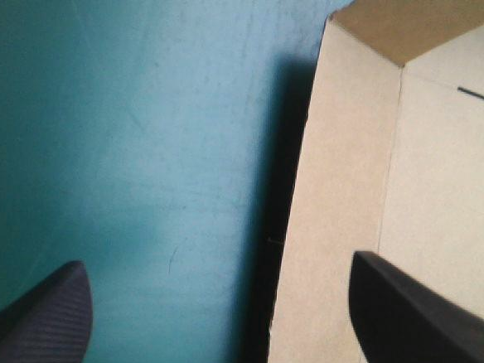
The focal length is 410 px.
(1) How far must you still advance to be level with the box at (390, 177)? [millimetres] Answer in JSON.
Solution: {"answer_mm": 191}
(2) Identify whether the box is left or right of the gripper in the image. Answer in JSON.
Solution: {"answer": "right"}
